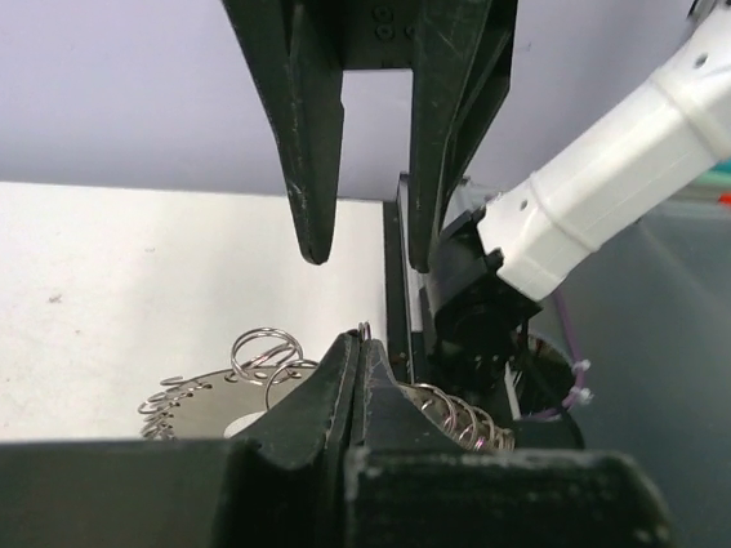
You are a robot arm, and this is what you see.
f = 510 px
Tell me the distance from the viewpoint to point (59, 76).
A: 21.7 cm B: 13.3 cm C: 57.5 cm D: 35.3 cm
C: 57.5 cm
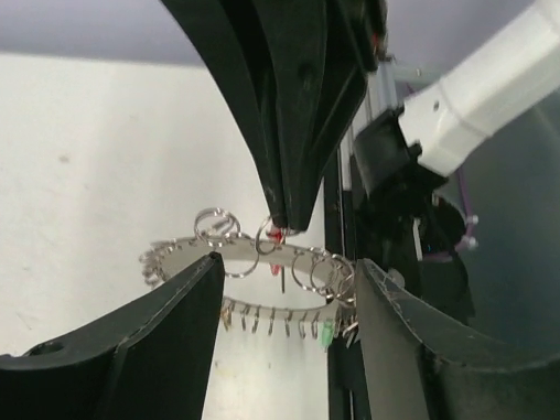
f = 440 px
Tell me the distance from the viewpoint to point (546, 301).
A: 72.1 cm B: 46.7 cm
B: 46.7 cm
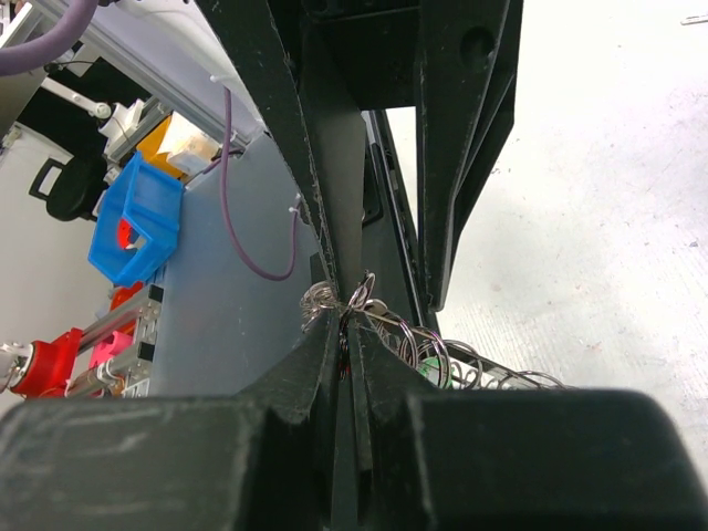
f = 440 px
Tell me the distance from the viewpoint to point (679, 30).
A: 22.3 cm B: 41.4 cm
B: 41.4 cm
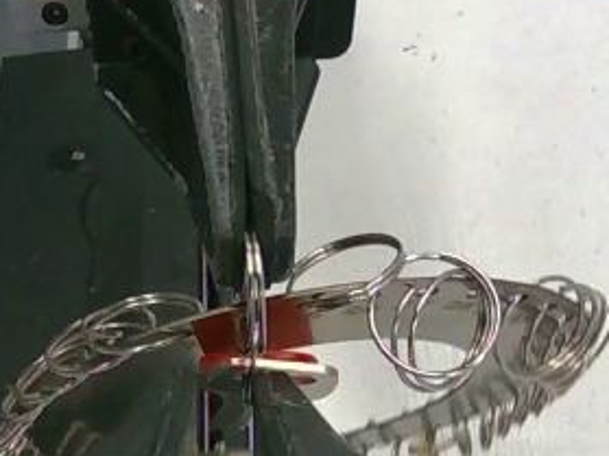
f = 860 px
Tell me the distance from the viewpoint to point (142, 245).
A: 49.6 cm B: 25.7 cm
A: 49.6 cm
